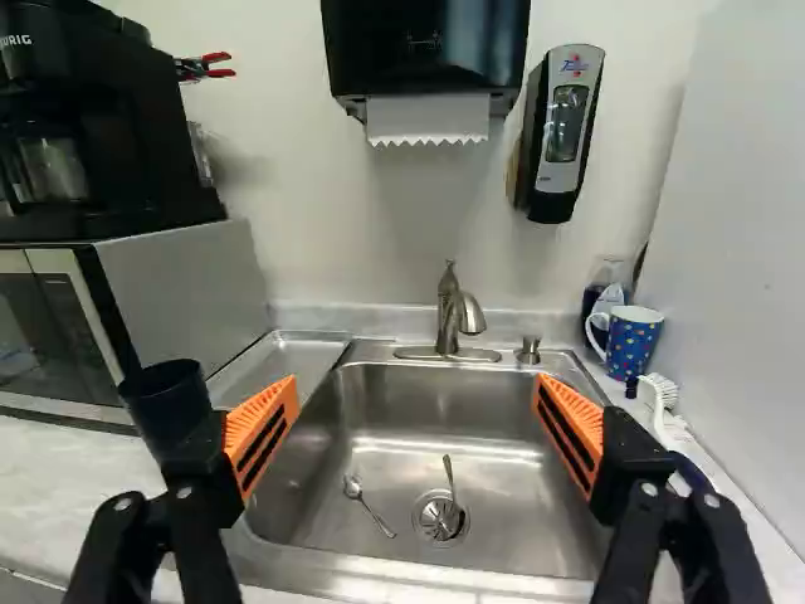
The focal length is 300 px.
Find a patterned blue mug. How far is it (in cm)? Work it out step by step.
Position in the image: (629, 340)
Endpoints: (624, 306), (624, 380)
Size in the image = 380 - 306 = 74 px
Actual size ≈ 15.4 cm
Depth = focal length · actual size / size in the image = 300 · 15.4 / 74 = 62.4 cm
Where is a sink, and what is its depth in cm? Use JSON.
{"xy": [377, 441], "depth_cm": 74.1}
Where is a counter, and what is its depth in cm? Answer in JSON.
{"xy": [76, 478], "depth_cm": 43.4}
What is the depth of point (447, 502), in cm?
61.9
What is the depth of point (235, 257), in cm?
67.7
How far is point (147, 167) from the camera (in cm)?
49.5
